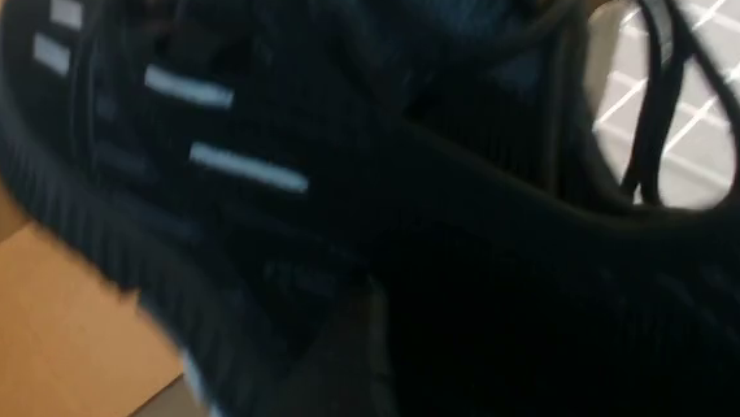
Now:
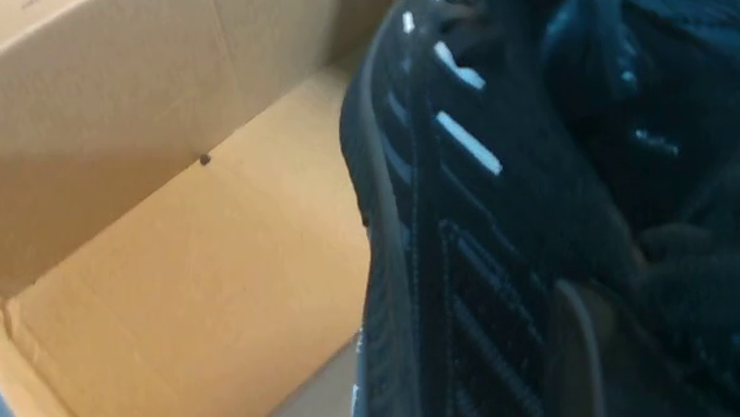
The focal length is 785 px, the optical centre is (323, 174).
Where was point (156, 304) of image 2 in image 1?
[60, 311]
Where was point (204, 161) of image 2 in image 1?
hidden
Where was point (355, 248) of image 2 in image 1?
hidden
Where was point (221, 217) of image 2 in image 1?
hidden
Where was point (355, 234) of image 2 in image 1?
hidden
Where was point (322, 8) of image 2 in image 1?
hidden
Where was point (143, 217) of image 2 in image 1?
hidden
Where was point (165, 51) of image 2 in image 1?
hidden
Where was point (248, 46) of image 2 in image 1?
hidden
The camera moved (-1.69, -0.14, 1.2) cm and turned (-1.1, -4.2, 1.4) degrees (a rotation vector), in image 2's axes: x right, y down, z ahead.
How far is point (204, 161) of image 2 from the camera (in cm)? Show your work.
Match in image 1: hidden, so can't triangulate
Depth by eye ~ 44.2 cm
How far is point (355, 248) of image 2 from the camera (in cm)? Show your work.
Match in image 1: hidden, so can't triangulate
Depth by eye ~ 39.7 cm
